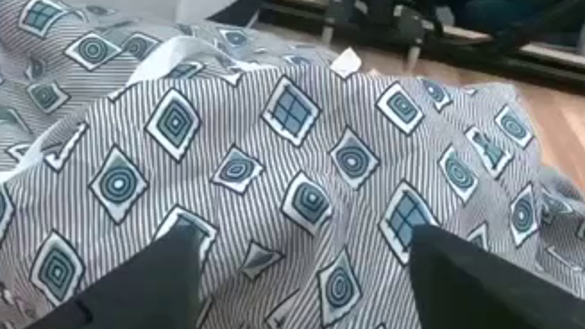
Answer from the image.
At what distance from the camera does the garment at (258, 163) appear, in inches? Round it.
Roughly 7 inches.
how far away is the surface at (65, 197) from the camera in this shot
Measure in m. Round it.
Somewhere near 0.17 meters.
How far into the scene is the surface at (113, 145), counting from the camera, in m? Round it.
That's 0.18 meters.
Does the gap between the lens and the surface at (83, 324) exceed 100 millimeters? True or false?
False.
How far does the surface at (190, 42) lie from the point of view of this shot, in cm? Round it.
Around 25 centimeters.
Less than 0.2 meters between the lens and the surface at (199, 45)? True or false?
False.
